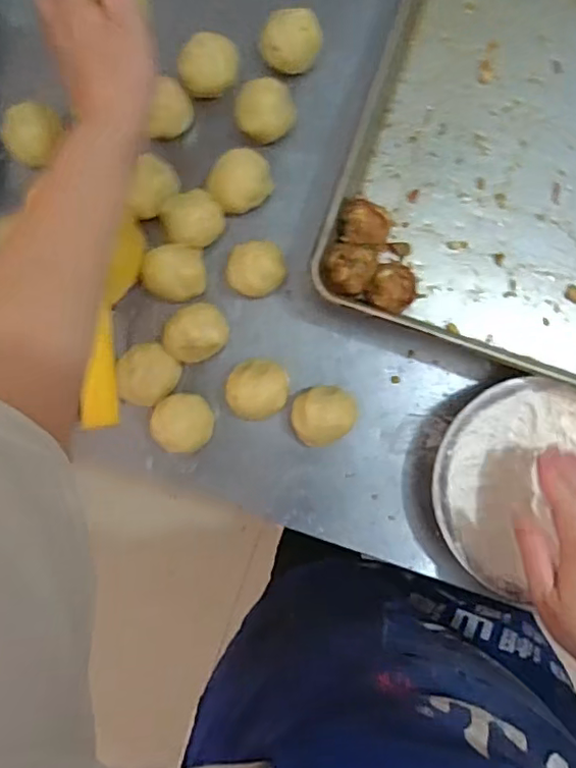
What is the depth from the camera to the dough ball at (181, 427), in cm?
53.9
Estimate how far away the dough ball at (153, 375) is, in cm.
54.4
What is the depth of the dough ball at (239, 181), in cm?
55.2
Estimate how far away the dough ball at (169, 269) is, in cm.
54.3
